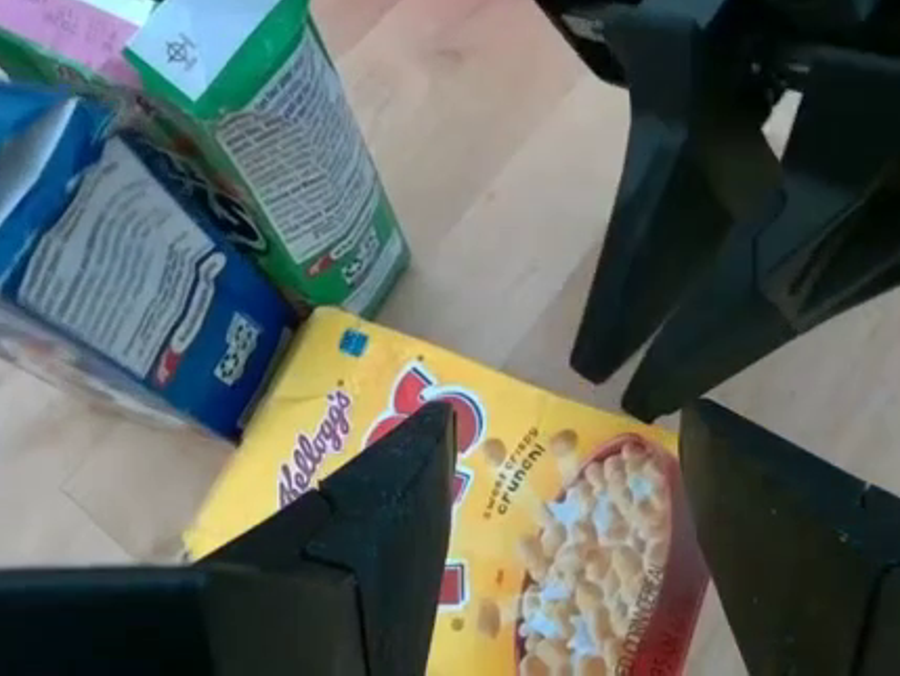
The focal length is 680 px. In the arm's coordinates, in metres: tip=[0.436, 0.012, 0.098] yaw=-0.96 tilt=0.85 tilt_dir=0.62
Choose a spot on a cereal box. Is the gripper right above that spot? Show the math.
Cereal box: pixel (575, 578)
Where the gripper would land: (547, 503)
Offset right in the image ≈ 0.005 m
Offset up in the image ≈ -0.017 m
Image right, in the arm's axes = (cos(yaw), sin(yaw)) = (cos(-0.96), sin(-0.96)) = (0.574, -0.819)
Image up, in the arm's axes = (-sin(yaw), cos(yaw)) = (0.819, 0.574)
Move = offset right · image right + offset up · image up = 0.005 · (0.574, -0.819) + (-0.017) · (0.819, 0.574) = (-0.011, -0.014) m
New position = tip + move = (0.436, 0.012) + (-0.011, -0.014) = (0.425, -0.002) m
Length of the move = √((-0.011)² + (-0.014)²) = 0.018 m
Lined up (within 0.02 m)? 0.018 < 0.02, so yes
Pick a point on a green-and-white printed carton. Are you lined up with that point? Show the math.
Green-and-white printed carton: pixel (227, 55)
Where the gripper would land: (547, 503)
Offset right in the image ≈ -0.063 m
Offset up in the image ≈ 0.069 m
Image right, in the arm's axes = (cos(yaw), sin(yaw)) = (cos(-0.96), sin(-0.96)) = (0.574, -0.819)
Image up, in the arm's axes = (-sin(yaw), cos(yaw)) = (0.819, 0.574)
Move = offset right · image right + offset up · image up = -0.063 · (0.574, -0.819) + 0.069 · (0.819, 0.574) = (0.020, 0.091) m
New position = tip + move = (0.436, 0.012) + (0.020, 0.091) = (0.456, 0.103) m
Length of the move = √(0.020² + 0.091²) = 0.093 m
Lined up (within 0.02 m)? 0.093 ≥ 0.02, so no
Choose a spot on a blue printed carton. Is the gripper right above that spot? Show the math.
Blue printed carton: pixel (13, 221)
Where the gripper would land: (547, 503)
Offset right in the image ≈ -0.097 m
Offset up in the image ≈ 0.035 m
Image right, in the arm's axes = (cos(yaw), sin(yaw)) = (cos(-0.96), sin(-0.96)) = (0.574, -0.819)
Image up, in the arm's axes = (-sin(yaw), cos(yaw)) = (0.819, 0.574)
Move = offset right · image right + offset up · image up = -0.097 · (0.574, -0.819) + 0.035 · (0.819, 0.574) = (-0.027, 0.100) m
New position = tip + move = (0.436, 0.012) + (-0.027, 0.100) = (0.409, 0.112) m
Length of the move = √((-0.027)² + 0.100²) = 0.104 m
Lined up (within 0.02 m)? 0.104 ≥ 0.02, so no
